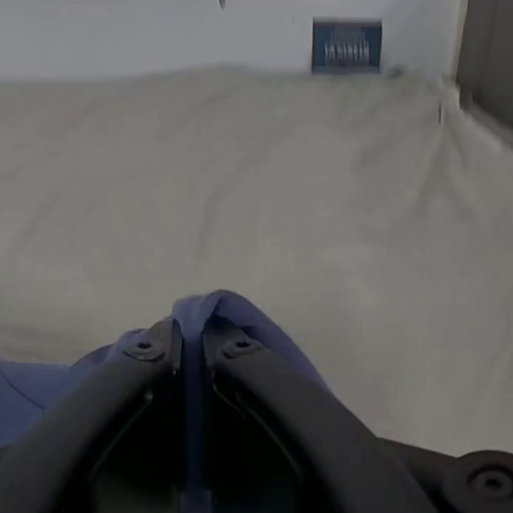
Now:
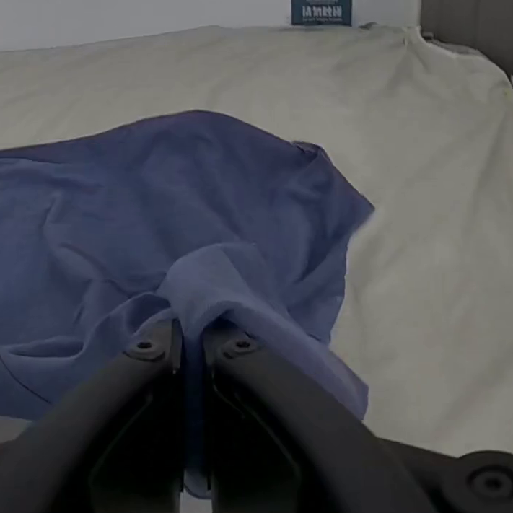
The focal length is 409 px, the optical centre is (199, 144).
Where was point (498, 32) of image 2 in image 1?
out of view
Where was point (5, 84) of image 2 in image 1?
out of view
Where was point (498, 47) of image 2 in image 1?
out of view
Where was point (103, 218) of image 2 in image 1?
hidden
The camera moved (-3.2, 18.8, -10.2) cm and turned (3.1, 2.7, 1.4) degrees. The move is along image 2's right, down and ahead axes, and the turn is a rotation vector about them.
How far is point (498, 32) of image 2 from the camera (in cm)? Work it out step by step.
In image 1: out of view, so can't triangulate
Depth by eye ≈ 60.0 cm
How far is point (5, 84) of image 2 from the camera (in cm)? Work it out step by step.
In image 1: out of view, so can't triangulate
Depth by eye ≈ 80.8 cm
